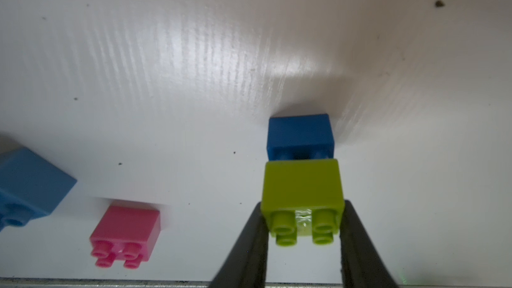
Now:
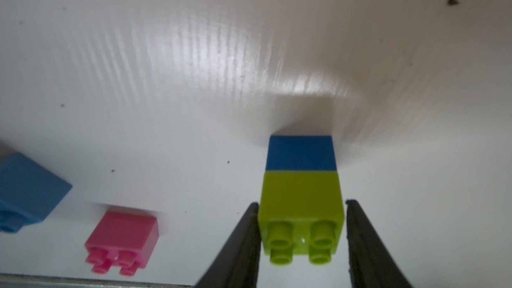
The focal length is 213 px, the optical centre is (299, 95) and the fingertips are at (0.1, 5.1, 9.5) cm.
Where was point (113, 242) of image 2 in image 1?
[118, 235]
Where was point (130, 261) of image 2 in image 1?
[136, 253]
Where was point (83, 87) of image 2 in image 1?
[98, 80]
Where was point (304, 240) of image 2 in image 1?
[306, 225]
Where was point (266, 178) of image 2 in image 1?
[268, 169]
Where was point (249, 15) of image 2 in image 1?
[261, 13]
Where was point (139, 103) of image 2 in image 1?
[152, 95]
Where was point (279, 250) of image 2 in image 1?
[283, 235]
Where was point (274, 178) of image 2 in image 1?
[276, 168]
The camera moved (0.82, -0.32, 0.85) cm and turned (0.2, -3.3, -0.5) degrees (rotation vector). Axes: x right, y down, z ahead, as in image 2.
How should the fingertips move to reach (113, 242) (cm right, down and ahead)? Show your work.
In image 1: (118, 235)
Lens distortion: small
Corrected for the turn = (118, 235) rotated by (-0.2, 3.3, 0.5) degrees = (137, 228)
Disparity in x = 137 - 113 = 24 px
Pixels from centre = 137 - 299 = -162 px
Depth = (focal length * move right - pixels from centre * move ahead) / disparity = (213 * 0.82 - (-162) * 0.85) / 24 = (174.66 - (-137.7)) / 24 = 312.36 / 24 = 13.0 cm
Right of the camera ~ -11.4 cm
Down from the camera ~ 8.4 cm
Offset = (right, down, depth) - fingertips = (-11.4, 8.4, 13.0) - (0.1, 5.1, 9.5) = (-11.5, 3.3, 3.5) cm
If I closed now, would that point be between the fingertips? no
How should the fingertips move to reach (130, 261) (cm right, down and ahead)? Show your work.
In image 1: (136, 253)
Lens distortion: small
Corrected for the turn = (136, 253) rotated by (-0.2, 3.3, 0.5) degrees = (153, 246)
Disparity in x = 153 - 130 = 23 px
Pixels from centre = 153 - 299 = -146 px
Depth = (focal length * move right - pixels from centre * move ahead) / disparity = (213 * 0.82 - (-146) * 0.85) / 23 = (174.66 - (-124.1)) / 23 = 298.76 / 23 = 13.0 cm
Right of the camera ~ -10.3 cm
Down from the camera ~ 9.5 cm
Offset = (right, down, depth) - fingertips = (-10.3, 9.5, 13.0) - (0.1, 5.1, 9.5) = (-10.4, 4.4, 3.5) cm
If I closed now, would that point be between the fingertips? no
